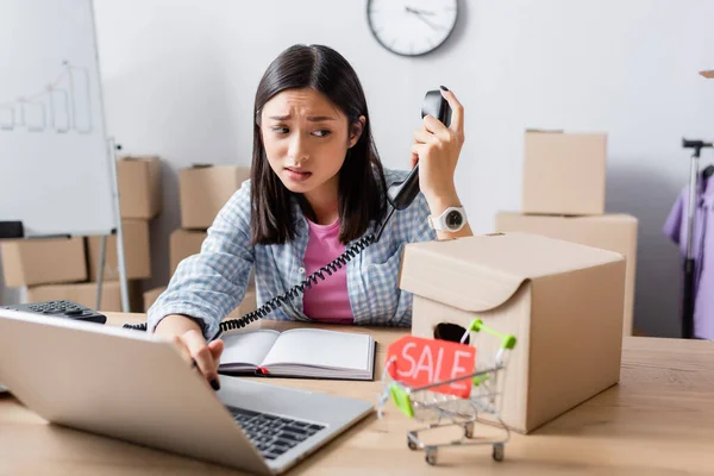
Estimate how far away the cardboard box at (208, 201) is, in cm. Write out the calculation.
Opposite edges: (178, 176), (248, 176)
Actual size ~ 30.2 cm
Size in pixels = 248 - 178 = 70 px
Focal length ~ 660 px
Distance = focal length * actual size / size in pixels = 660 * 30.2 / 70 = 284.7 cm
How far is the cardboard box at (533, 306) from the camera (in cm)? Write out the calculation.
Opposite edges: (399, 287), (624, 287)
Actual size ~ 25.9 cm
Size in pixels = 624 - 399 = 225 px
Distance = focal length * actual size / size in pixels = 660 * 25.9 / 225 = 76.0 cm
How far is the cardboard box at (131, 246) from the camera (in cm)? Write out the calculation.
Opposite edges: (87, 250), (150, 250)
Actual size ~ 28.2 cm
Size in pixels = 150 - 87 = 63 px
Distance = focal length * actual size / size in pixels = 660 * 28.2 / 63 = 295.4 cm
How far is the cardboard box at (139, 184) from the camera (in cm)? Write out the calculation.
Opposite edges: (138, 156), (138, 219)
Actual size ~ 27.7 cm
Size in pixels = 219 - 156 = 63 px
Distance = focal length * actual size / size in pixels = 660 * 27.7 / 63 = 290.2 cm
